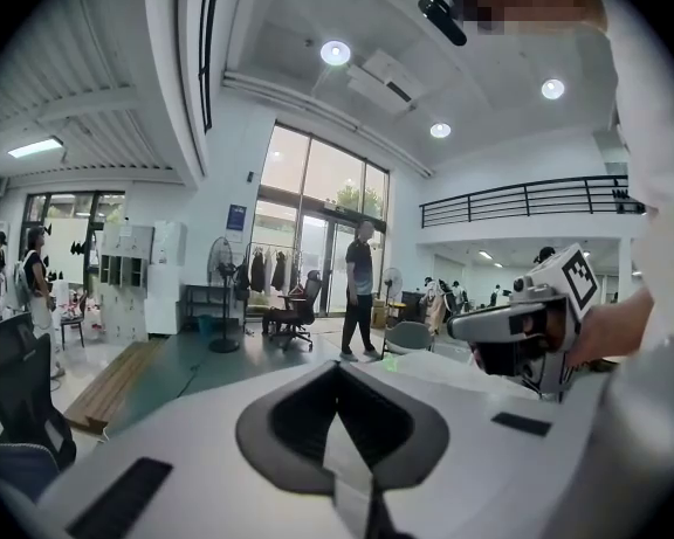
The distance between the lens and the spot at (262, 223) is 3.26 m.
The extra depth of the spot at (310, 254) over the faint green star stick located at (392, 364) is 3.11 m.
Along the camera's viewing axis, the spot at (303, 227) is 3.75 m out.
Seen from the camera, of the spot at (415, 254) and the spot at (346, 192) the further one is the spot at (415, 254).
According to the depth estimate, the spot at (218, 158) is 2.53 m from the camera.
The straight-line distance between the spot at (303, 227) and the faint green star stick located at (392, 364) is 3.45 m.
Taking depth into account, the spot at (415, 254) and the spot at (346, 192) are 2.78 m apart.
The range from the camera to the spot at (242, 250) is 2.89 m.
